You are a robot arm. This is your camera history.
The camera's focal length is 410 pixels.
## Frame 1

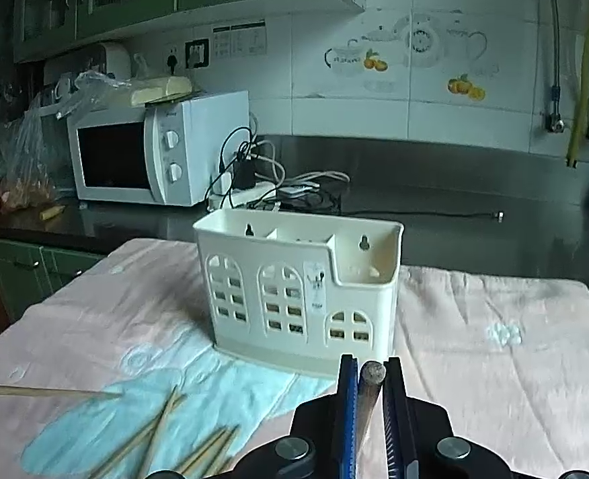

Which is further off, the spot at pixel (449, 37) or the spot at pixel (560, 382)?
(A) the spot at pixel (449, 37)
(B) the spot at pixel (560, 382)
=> A
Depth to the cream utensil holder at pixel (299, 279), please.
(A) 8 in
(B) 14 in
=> B
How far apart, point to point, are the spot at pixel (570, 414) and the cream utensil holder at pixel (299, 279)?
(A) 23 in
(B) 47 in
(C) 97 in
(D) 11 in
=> D
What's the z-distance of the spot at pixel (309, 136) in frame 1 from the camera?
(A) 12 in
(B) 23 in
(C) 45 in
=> C
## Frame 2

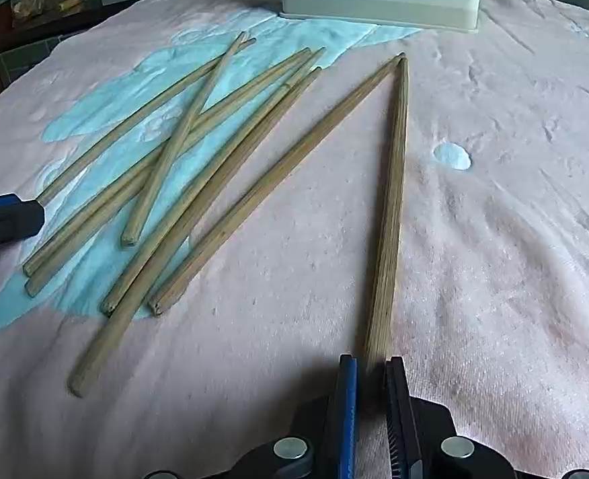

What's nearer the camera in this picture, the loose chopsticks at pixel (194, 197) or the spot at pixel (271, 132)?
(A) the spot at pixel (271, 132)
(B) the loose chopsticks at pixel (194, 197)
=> B
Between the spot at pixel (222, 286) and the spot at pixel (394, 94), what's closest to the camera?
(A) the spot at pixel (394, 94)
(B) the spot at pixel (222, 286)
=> B
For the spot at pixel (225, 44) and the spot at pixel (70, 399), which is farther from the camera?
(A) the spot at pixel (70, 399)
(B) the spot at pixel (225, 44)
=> B
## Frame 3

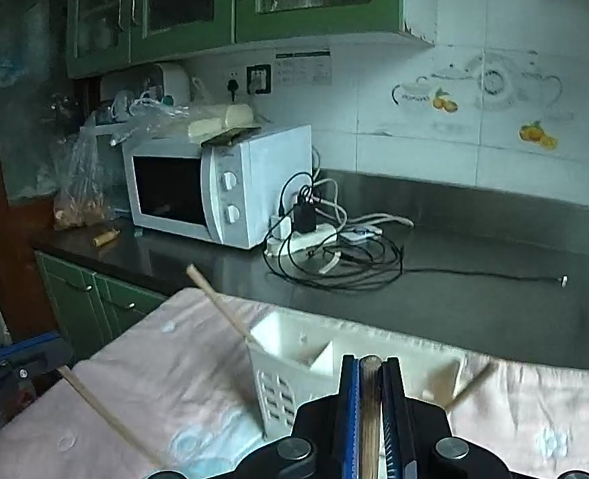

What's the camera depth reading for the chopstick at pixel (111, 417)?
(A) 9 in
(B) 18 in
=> B
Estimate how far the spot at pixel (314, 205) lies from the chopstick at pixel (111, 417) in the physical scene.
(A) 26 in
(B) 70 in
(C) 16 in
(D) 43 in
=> A
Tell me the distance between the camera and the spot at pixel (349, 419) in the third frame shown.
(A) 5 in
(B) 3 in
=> B
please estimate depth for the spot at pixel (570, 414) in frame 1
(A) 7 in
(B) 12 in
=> B
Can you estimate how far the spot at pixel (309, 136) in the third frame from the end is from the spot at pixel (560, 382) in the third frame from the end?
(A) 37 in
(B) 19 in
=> A
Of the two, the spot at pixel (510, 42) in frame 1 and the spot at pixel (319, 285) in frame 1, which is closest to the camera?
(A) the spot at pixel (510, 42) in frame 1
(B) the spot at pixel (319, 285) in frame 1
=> B
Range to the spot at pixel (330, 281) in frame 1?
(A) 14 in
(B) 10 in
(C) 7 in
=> A
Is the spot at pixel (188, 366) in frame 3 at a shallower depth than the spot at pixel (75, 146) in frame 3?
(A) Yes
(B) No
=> A
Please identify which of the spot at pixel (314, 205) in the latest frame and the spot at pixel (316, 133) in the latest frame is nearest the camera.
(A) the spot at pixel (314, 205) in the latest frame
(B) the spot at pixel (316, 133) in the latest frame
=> A
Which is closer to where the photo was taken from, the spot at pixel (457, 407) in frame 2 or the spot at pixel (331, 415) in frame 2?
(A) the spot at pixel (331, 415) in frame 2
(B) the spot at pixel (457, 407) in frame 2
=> A
